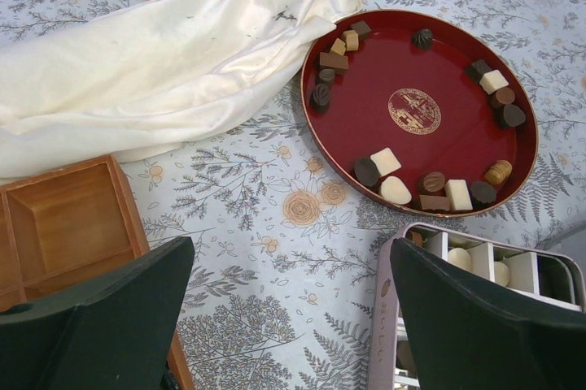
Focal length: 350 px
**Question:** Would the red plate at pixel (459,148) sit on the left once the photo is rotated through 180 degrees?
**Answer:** yes

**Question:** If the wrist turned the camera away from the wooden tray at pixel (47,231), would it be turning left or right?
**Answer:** right

